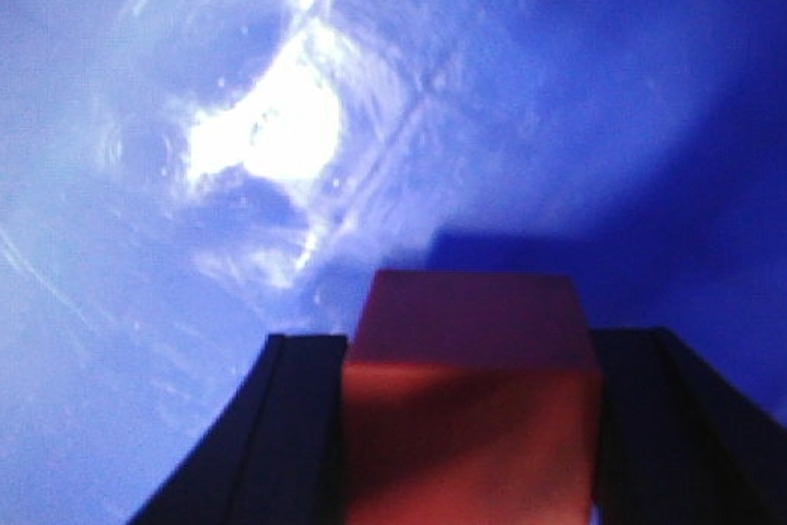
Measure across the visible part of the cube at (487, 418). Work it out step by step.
Actual span ≈ 3.2 cm
Endpoints: (342, 418), (598, 418)
Span in the image = 598 - 342 = 256 px
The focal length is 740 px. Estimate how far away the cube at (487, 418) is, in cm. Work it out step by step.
Depth = focal length × actual span / span in the image = 740 × 3.2 / 256 = 9.2 cm
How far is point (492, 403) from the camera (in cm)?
9.2
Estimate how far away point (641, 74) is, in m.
0.161
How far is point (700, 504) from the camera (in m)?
0.076
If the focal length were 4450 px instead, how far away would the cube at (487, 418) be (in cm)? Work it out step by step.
Depth = focal length × actual span / span in the image = 4450 × 3.2 / 256 = 55.6 cm
